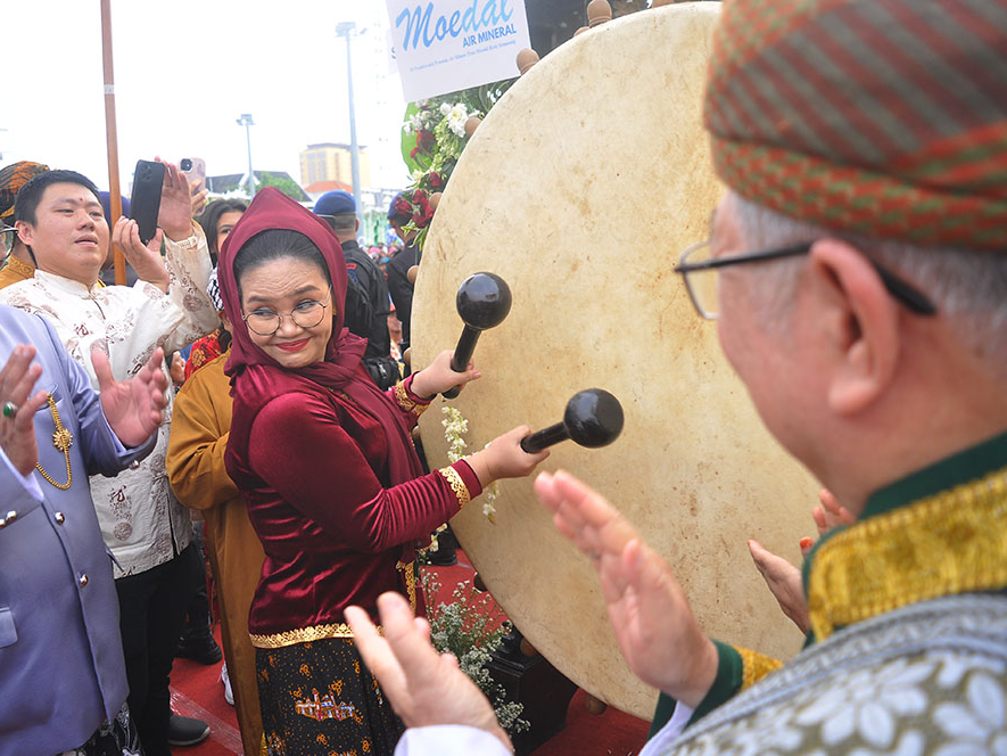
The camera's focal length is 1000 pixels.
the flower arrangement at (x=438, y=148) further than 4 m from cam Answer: no
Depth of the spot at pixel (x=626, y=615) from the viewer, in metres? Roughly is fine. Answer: 0.74 m
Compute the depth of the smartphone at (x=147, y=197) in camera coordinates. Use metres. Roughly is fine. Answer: 1.85 m
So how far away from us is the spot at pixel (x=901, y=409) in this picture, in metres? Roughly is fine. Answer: 0.59 m
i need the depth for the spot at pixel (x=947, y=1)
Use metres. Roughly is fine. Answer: 0.55 m
